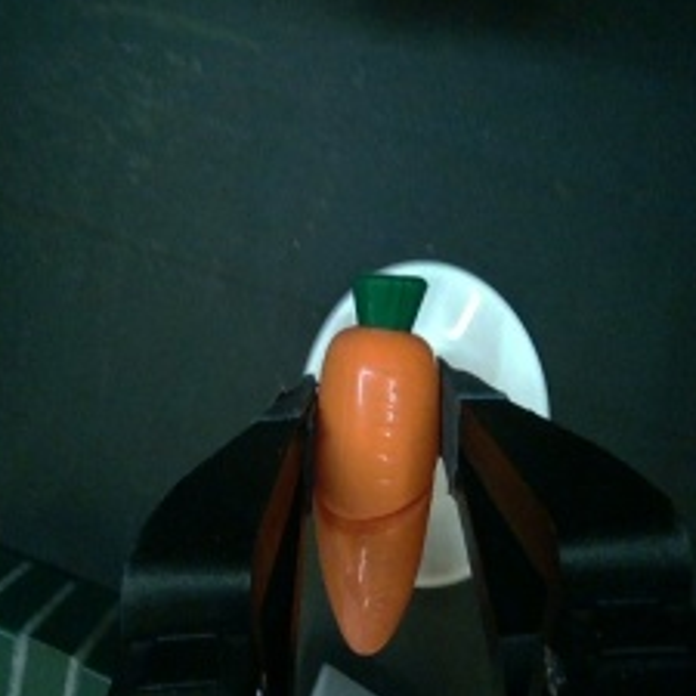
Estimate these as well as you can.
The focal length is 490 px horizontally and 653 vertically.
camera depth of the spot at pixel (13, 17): 8 in
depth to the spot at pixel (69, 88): 8 in
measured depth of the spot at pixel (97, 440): 9 in
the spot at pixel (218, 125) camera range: 8 in
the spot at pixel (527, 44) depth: 7 in
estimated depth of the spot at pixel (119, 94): 8 in
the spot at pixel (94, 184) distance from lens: 8 in
